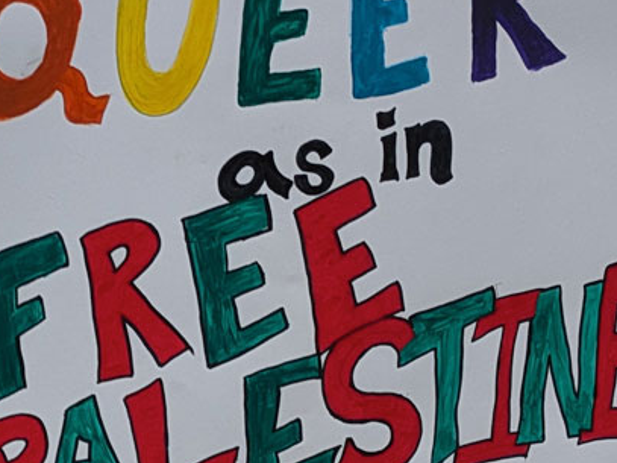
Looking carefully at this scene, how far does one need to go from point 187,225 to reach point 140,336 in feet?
0.40

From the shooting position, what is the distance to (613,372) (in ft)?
5.29

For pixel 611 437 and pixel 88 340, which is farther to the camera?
pixel 611 437

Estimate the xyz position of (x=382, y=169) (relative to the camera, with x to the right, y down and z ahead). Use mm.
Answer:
(78, -67, 1432)

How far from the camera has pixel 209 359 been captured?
4.44 feet

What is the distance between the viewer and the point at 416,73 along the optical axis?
56.6 inches

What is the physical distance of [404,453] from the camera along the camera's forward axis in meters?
1.49

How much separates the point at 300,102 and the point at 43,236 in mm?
313

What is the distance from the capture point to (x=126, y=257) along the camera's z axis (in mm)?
1291

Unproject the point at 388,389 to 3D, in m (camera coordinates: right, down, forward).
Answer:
(0.09, 0.17, 1.47)

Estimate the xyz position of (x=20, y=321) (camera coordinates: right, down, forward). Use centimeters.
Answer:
(-27, 8, 122)

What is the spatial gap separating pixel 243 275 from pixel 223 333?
0.06 metres

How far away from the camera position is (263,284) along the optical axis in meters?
1.38

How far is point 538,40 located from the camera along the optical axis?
1.52 meters

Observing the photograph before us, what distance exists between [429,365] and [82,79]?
1.71 ft

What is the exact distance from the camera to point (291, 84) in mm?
1365

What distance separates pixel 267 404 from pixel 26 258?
12.7 inches

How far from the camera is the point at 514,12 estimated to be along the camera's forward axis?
150 cm

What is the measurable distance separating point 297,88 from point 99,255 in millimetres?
274

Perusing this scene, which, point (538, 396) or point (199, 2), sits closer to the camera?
point (199, 2)

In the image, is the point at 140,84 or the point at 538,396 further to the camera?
the point at 538,396
